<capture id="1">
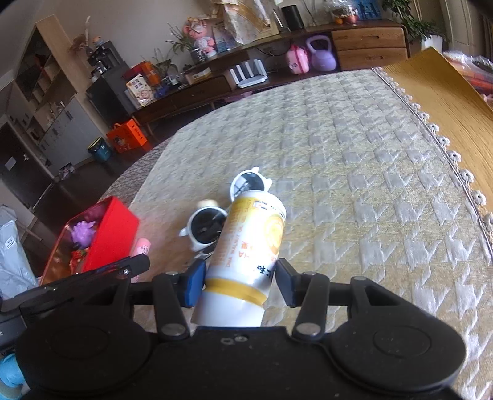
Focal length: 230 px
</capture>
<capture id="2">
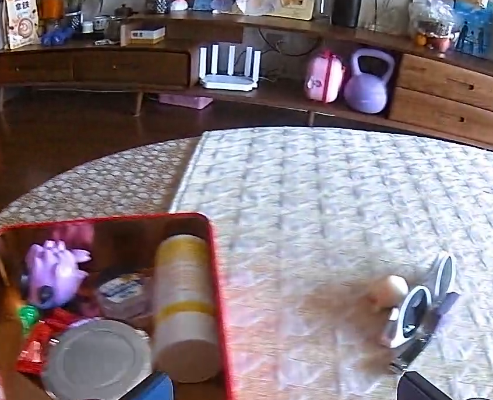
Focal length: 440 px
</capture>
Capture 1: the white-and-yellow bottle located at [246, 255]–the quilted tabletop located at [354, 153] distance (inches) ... 8.4
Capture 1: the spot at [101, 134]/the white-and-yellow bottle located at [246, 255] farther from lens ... spot at [101, 134]
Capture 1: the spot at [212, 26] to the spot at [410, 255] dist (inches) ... 80.5
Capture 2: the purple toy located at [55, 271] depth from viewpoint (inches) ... 11.4
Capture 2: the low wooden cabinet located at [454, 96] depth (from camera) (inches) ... 62.2
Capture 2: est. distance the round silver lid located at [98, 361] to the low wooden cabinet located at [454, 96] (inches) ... 66.9
